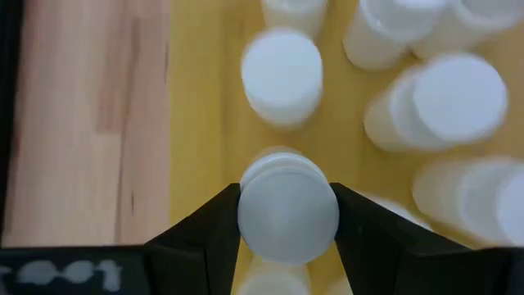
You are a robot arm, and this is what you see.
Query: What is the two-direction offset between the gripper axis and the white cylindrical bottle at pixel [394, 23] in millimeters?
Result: right by 50 mm / up by 69 mm
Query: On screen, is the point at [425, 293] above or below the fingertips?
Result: below
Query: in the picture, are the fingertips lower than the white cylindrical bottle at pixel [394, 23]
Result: yes
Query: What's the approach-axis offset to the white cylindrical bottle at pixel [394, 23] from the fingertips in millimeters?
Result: 38 mm
